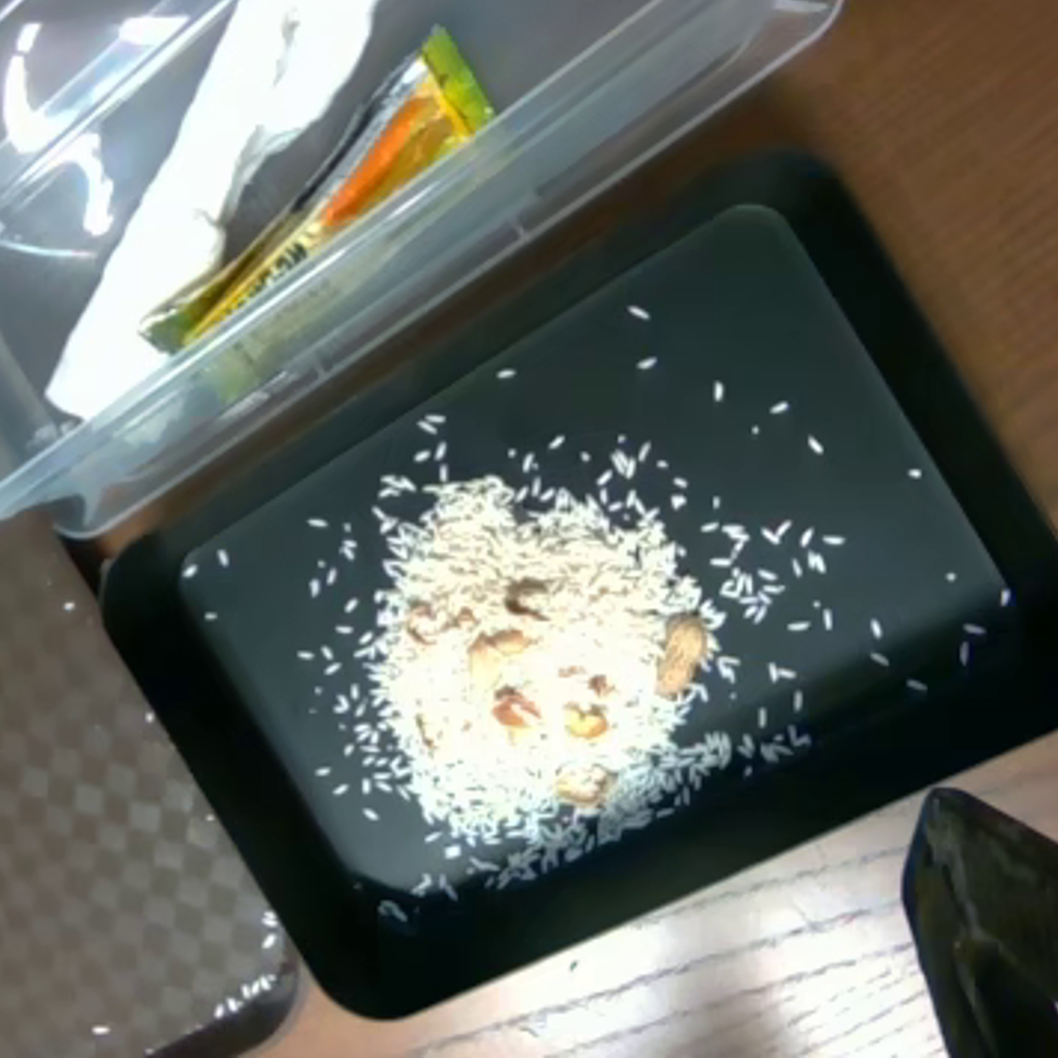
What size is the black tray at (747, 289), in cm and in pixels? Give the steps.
Actual size ~ 28.3 cm
Opposite edges: (237, 840), (970, 398)
Apparent size = sqrt((970 - 237)**2 + (840 - 398)**2) = 856 px
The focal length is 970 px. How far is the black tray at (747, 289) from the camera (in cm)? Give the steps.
Distance from the camera = focal length * actual size / apparent size = 970 * 28.3 / 856 = 32.1 cm
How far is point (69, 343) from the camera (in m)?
0.342
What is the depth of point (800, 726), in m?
0.318
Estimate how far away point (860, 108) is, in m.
0.290
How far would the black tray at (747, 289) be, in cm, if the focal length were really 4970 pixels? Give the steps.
Distance from the camera = focal length * actual size / apparent size = 4970 * 28.3 / 856 = 164.3 cm
